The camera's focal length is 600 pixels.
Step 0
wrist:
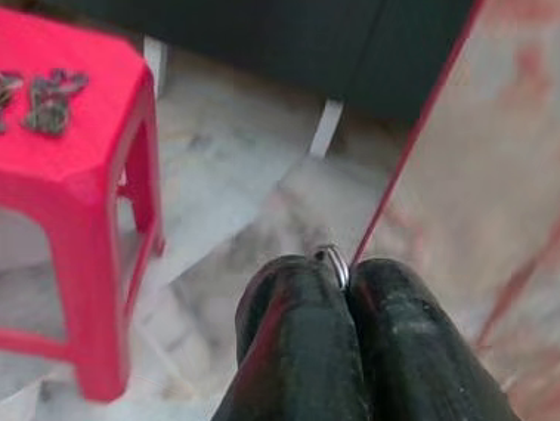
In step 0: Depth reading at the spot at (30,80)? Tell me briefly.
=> The depth of the spot at (30,80) is 0.697 m.
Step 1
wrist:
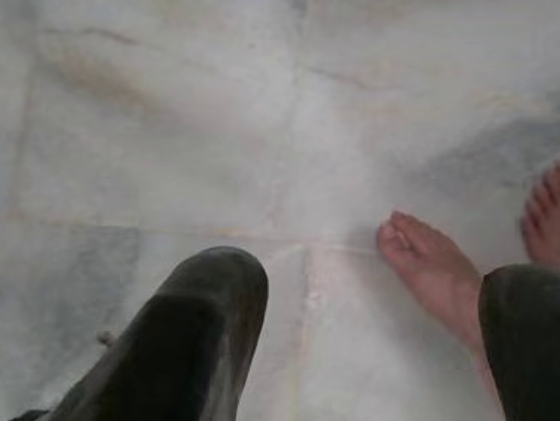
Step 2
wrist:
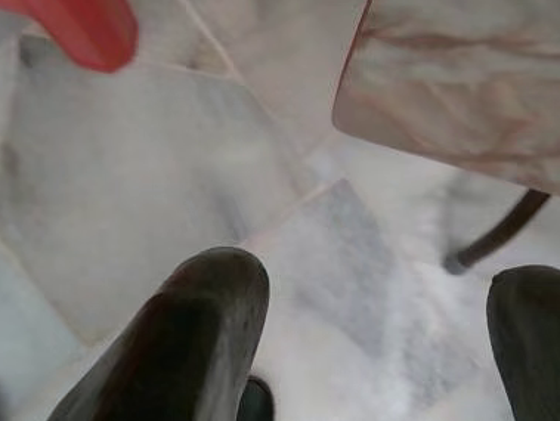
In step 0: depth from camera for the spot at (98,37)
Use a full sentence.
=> Seen from the camera, the spot at (98,37) lies at a depth of 0.781 m.
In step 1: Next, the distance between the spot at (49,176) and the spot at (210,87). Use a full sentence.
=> A straight line from the spot at (49,176) to the spot at (210,87) would be 0.198 m long.
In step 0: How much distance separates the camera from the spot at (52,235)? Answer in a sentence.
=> The distance from the camera to the spot at (52,235) comes out to 0.671 m.
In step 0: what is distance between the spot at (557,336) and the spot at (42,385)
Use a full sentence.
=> The actual distance between the spot at (557,336) and the spot at (42,385) is close to 0.740 m.
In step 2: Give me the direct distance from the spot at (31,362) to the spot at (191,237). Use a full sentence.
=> A straight line from the spot at (31,362) to the spot at (191,237) would be 0.213 m long.
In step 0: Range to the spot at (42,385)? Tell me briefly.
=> The spot at (42,385) is at a depth of 0.913 m.
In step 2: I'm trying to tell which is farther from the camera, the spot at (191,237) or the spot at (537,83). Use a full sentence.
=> Comparing the spot at (191,237) with the spot at (537,83), the object at greater depth is the spot at (191,237).
